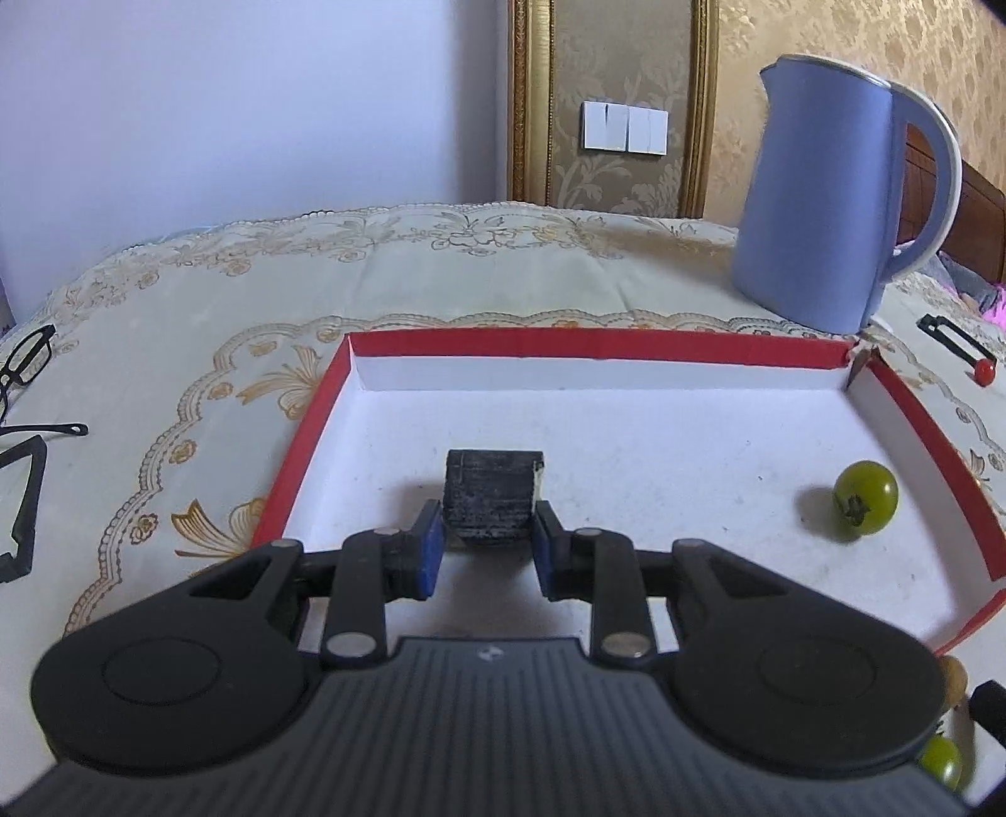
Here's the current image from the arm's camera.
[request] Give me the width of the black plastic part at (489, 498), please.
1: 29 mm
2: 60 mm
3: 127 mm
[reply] 1
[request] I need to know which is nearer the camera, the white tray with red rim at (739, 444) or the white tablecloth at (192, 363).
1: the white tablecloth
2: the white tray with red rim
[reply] 2
